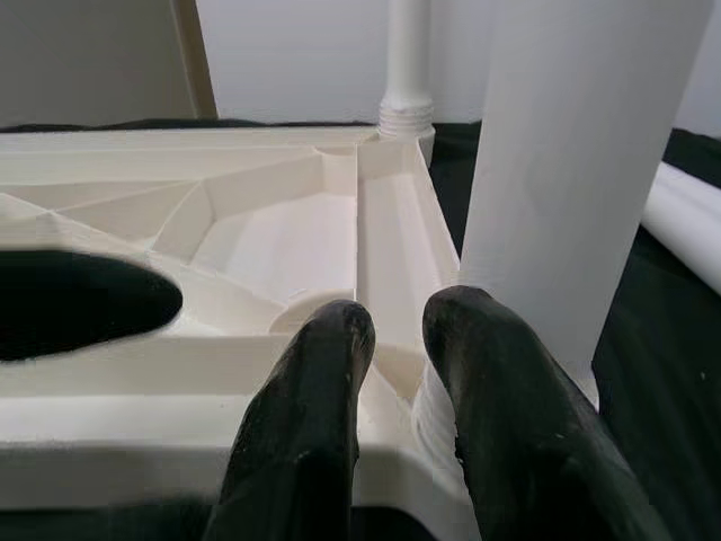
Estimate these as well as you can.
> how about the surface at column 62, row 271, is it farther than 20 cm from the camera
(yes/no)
no
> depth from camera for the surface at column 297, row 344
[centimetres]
8
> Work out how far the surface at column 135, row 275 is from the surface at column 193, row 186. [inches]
9
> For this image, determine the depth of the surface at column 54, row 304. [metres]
0.10
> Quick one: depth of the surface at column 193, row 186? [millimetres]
325
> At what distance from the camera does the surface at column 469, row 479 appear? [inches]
3
